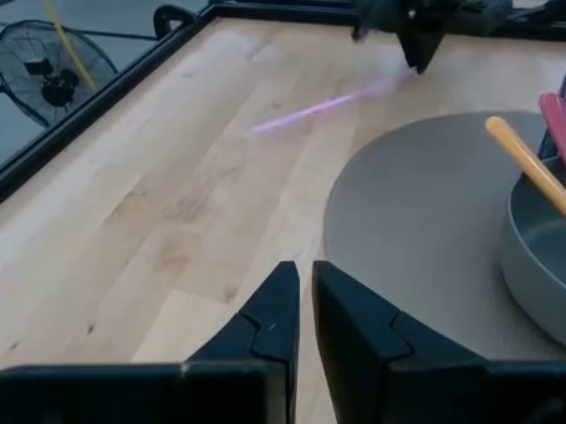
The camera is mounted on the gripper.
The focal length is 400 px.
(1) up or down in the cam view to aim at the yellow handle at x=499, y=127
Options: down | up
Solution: up
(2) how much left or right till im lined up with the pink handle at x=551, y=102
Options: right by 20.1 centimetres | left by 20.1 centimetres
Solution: right by 20.1 centimetres
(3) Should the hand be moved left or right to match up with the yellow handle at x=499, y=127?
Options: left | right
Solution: right
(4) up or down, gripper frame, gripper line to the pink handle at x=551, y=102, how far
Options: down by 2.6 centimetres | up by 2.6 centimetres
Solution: up by 2.6 centimetres
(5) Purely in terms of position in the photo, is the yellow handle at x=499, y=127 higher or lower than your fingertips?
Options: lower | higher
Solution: higher
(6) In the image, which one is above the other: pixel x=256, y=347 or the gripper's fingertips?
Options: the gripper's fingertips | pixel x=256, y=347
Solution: the gripper's fingertips
